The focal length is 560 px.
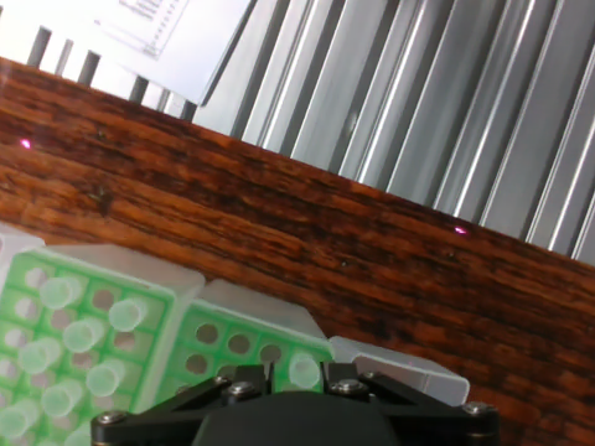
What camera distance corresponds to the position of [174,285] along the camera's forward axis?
0.32 metres

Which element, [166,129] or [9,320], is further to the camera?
[166,129]

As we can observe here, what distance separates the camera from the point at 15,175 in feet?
1.37

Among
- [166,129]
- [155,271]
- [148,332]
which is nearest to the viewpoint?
[148,332]

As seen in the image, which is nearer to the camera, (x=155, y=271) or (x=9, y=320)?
(x=9, y=320)

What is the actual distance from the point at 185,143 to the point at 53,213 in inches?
4.32

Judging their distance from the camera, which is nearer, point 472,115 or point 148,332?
point 148,332

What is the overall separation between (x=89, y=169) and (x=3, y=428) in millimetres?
196

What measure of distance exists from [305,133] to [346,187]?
2.06 inches

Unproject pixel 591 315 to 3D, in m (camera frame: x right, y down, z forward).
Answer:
(0.230, 0.072, 0.436)

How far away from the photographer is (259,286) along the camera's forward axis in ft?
1.40

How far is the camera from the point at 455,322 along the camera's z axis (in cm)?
43.2

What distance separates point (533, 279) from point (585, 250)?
1.89 inches

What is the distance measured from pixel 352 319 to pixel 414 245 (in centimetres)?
7.4

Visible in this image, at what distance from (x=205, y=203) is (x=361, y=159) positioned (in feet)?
0.41

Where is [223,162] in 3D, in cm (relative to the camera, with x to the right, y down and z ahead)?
(-5.6, -4.5, 42.4)

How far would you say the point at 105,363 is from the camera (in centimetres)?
28.1

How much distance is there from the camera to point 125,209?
0.42 meters

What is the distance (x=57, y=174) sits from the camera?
41.9cm

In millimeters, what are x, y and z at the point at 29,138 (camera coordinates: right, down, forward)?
(-198, -63, 418)

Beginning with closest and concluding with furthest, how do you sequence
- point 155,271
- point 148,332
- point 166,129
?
point 148,332 < point 155,271 < point 166,129

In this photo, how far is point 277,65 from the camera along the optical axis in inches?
16.77

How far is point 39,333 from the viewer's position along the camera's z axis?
289 millimetres
